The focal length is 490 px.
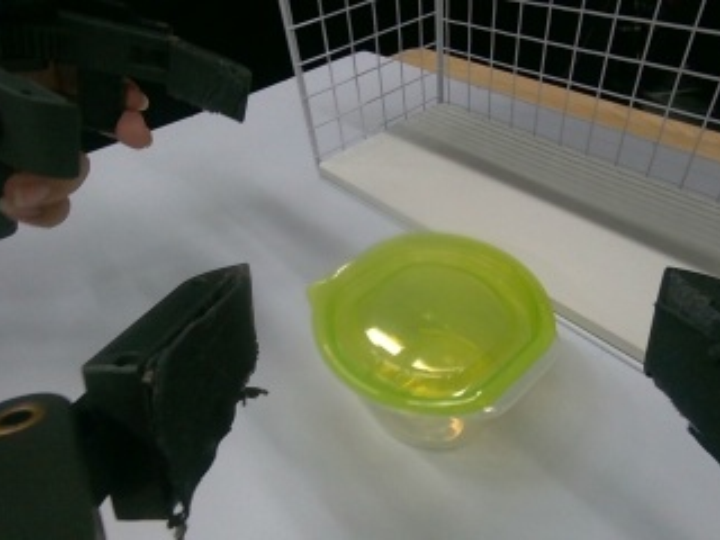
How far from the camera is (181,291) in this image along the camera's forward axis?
8.5 centimetres

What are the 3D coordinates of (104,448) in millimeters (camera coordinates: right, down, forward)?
(-34, 24, 68)

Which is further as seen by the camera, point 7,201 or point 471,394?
point 7,201

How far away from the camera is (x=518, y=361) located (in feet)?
0.629

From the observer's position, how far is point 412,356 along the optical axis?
0.680ft

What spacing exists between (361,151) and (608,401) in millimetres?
280

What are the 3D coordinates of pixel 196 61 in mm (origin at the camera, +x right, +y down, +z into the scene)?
(-71, -91, 220)

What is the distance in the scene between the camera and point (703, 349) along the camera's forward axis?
0.242 feet

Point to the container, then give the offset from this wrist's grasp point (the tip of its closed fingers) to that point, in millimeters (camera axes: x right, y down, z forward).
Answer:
(433,327), offset (15, 17, 108)

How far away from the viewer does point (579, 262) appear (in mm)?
294

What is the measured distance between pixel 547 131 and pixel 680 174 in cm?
11.7

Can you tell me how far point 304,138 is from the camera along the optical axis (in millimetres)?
482

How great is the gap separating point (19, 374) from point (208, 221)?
0.160 m

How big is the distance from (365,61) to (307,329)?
0.424 meters

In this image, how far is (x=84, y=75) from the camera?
23.0cm

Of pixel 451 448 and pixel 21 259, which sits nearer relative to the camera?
pixel 451 448

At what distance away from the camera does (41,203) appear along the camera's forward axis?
239 mm

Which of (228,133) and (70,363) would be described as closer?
(70,363)
